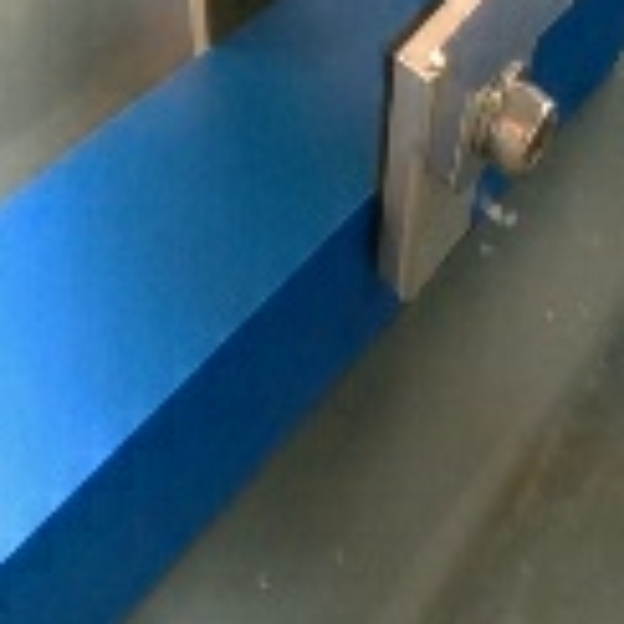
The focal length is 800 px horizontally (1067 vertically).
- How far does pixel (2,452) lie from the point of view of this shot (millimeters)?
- about 97 mm
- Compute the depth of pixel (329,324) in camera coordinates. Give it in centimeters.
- about 13.4 cm
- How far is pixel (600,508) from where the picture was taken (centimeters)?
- about 12.7 cm
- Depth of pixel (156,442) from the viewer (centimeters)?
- about 10.5 cm
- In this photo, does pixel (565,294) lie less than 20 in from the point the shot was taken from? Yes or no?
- yes
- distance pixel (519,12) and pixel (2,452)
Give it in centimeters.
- about 8.3 cm
